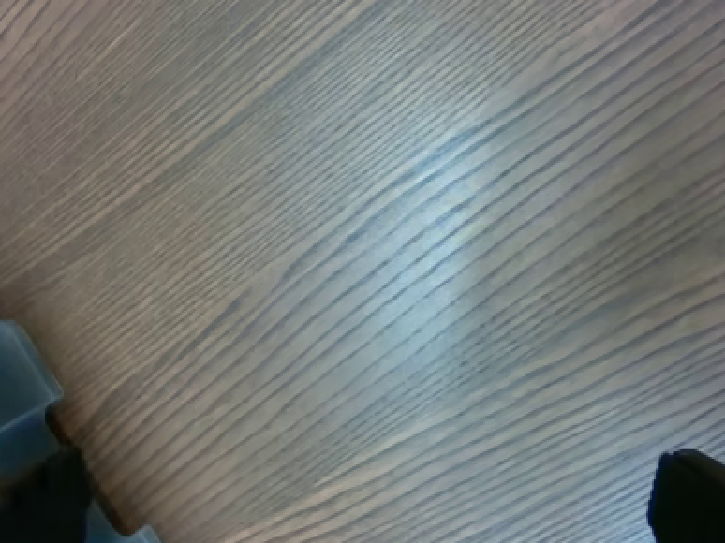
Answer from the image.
camera range to the spot at (652,218)	31 centimeters
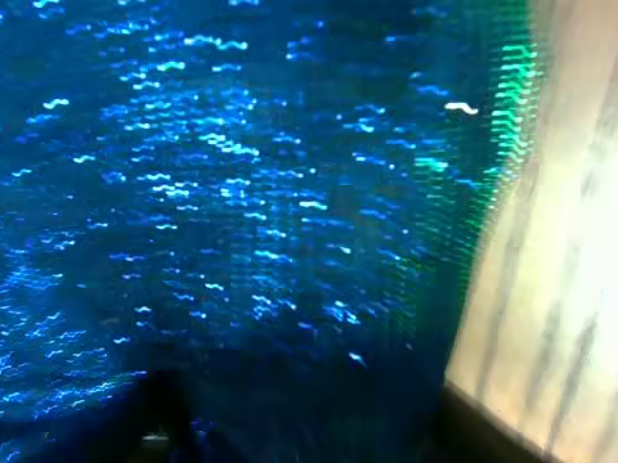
camera range to the spot at (532,332)	11 centimeters
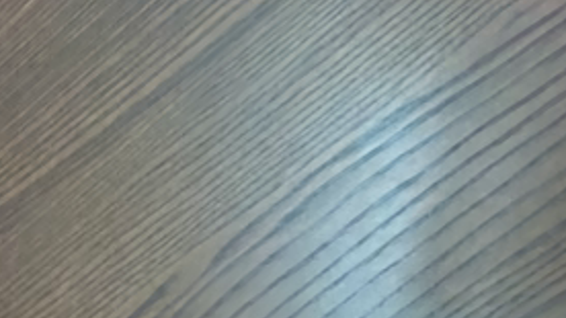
camera range to the spot at (204,195)	36 centimeters
